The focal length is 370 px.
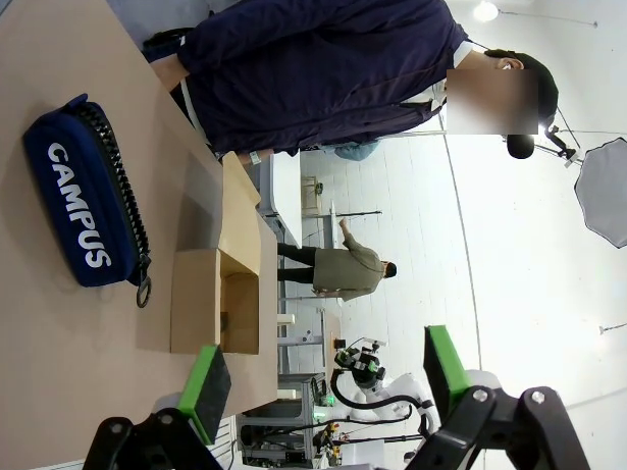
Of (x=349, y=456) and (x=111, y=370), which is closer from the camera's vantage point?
(x=111, y=370)

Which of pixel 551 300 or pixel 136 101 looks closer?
pixel 136 101

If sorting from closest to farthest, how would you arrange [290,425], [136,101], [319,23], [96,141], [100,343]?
[96,141] < [100,343] < [136,101] < [319,23] < [290,425]

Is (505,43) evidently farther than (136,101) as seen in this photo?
Yes

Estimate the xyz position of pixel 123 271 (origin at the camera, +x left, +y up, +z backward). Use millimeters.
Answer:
(211, -40, -372)

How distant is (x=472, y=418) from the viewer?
89 millimetres

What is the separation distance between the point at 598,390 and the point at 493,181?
3071 mm

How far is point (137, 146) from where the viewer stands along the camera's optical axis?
519mm

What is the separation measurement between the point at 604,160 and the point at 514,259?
3.144 meters

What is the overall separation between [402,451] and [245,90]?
3021 millimetres

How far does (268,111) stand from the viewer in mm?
787

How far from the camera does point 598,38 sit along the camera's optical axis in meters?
3.428

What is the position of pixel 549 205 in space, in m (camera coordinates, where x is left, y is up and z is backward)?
(-3.019, 0.386, -4.060)

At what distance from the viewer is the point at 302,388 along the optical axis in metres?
2.377

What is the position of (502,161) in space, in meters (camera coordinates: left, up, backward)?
(-2.475, 0.970, -4.354)

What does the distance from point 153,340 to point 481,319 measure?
162.71 inches

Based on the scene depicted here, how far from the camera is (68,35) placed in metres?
0.339

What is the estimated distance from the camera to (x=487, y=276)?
13.219 ft

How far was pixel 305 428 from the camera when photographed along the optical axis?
235.2 cm

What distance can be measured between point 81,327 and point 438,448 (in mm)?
429

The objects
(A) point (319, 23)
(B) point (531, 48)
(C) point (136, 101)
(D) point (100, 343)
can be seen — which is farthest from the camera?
(B) point (531, 48)

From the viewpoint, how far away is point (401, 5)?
649 mm

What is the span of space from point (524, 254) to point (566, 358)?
1.420 metres
